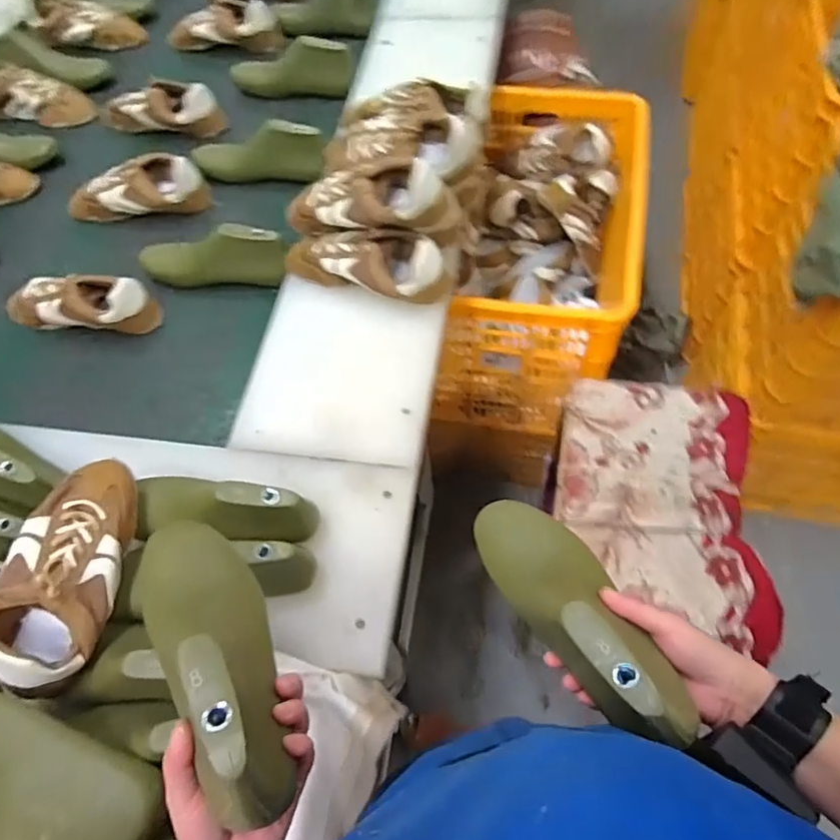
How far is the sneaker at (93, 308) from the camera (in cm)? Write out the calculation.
Edges: (7, 302), (161, 310)
Actual size parallel to the image plane ≈ 23.7 cm
Size in pixels = √((161 − 7)² + (310 − 302)²) = 154 px
Focal length ≈ 560 px
Distance from the camera = focal length × actual size / size in pixels = 560 × 23.7 / 154 = 86.2 cm
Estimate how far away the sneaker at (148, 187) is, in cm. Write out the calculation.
Edges: (68, 202), (210, 188)
Actual size parallel to the image plane ≈ 24.7 cm
Size in pixels = √((210 − 68)² + (202 − 188)²) = 143 px
Distance from the camera = focal length × actual size / size in pixels = 560 × 24.7 / 143 = 96.7 cm
